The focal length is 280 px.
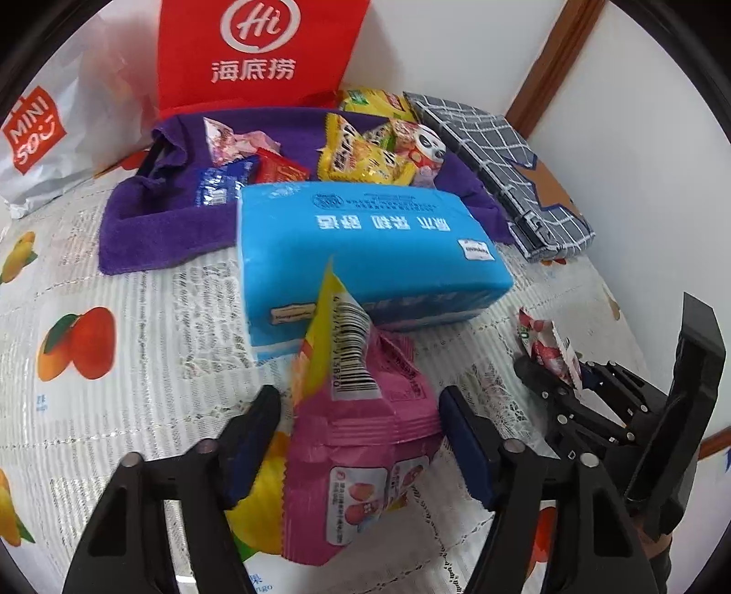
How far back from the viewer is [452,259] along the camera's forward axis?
14.4 centimetres

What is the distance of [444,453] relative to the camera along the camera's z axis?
0.144 m

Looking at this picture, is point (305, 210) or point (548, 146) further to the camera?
point (548, 146)

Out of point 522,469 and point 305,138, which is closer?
point 522,469

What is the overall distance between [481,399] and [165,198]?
0.958ft

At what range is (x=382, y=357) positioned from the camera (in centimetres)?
11.0

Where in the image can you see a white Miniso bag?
[36, 133]

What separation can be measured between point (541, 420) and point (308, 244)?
0.655ft

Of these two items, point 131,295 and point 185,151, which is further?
point 185,151

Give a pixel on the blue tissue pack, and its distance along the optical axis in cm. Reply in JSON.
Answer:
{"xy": [365, 246], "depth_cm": 12.9}

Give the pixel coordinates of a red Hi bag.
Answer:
[256, 50]

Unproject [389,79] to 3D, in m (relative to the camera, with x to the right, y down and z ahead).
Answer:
(0.050, -0.413, 0.357)

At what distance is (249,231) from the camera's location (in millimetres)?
118

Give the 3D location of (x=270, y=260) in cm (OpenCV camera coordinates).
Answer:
(-3.8, -2.4, 11.3)

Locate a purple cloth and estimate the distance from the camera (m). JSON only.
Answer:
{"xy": [151, 219], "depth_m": 0.133}

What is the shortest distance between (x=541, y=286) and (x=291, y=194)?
0.265 metres

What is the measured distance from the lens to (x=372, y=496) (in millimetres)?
76

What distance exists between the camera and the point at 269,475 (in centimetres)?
11.8

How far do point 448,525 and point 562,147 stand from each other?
2.325ft

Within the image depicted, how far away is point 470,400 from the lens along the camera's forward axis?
6.67 inches

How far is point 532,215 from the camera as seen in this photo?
255 mm

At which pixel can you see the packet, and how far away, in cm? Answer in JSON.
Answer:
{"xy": [546, 349], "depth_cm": 17.1}
